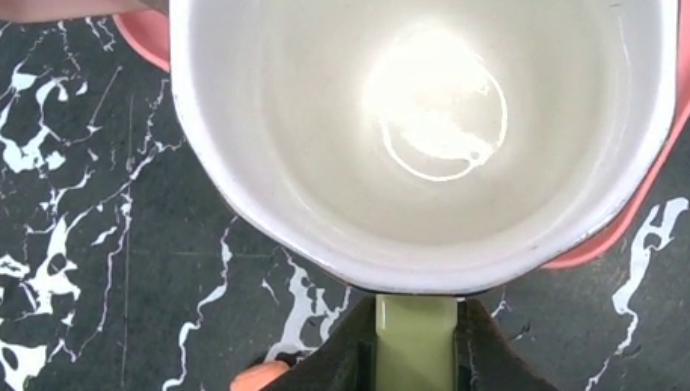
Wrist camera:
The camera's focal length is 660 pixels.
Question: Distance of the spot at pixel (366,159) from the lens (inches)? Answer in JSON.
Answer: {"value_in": 4.7}

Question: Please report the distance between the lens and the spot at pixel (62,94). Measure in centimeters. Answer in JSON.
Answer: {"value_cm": 28.4}

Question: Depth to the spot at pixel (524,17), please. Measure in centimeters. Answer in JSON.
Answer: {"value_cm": 11.6}

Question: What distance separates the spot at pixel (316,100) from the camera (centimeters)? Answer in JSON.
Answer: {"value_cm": 12.3}

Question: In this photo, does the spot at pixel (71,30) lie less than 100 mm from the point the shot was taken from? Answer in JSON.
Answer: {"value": false}

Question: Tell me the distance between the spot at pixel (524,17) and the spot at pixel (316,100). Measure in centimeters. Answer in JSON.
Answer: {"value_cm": 4.0}

